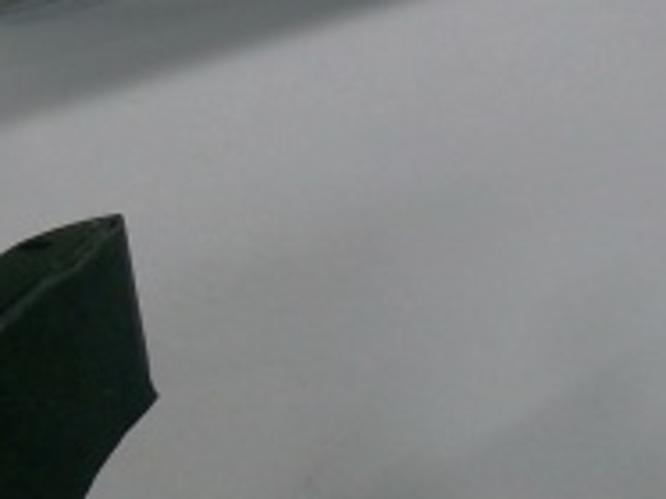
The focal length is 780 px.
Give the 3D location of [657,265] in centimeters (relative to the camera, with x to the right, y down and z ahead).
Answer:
(7.7, 0.4, 17.6)

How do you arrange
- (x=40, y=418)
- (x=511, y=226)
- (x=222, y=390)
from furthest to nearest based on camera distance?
(x=511, y=226), (x=222, y=390), (x=40, y=418)

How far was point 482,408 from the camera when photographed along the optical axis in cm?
15.4

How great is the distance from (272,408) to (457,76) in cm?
11.2

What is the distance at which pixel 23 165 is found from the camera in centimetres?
19.7

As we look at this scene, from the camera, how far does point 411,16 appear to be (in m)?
0.234

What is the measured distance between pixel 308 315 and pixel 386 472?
3.9 centimetres

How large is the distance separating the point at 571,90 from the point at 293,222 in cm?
9.0

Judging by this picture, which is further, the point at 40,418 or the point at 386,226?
the point at 386,226

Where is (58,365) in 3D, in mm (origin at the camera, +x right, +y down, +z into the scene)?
(-28, 12, 83)

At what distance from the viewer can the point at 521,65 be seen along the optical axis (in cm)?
22.0

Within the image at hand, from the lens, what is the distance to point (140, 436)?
0.152 meters

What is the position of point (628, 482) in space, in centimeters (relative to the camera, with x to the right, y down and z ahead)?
(5.7, 4.5, 14.3)

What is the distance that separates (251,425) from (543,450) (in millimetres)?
57

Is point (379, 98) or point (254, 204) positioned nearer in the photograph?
point (254, 204)

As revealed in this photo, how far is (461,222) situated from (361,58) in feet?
0.213

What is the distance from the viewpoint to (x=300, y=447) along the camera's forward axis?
0.150 m

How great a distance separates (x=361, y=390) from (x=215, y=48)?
11.5 cm

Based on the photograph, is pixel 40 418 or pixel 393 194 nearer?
pixel 40 418

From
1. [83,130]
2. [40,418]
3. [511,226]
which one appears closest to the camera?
[40,418]

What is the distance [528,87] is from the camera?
0.703 feet

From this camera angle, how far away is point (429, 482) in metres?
0.145

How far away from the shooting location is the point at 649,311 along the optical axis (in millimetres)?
167
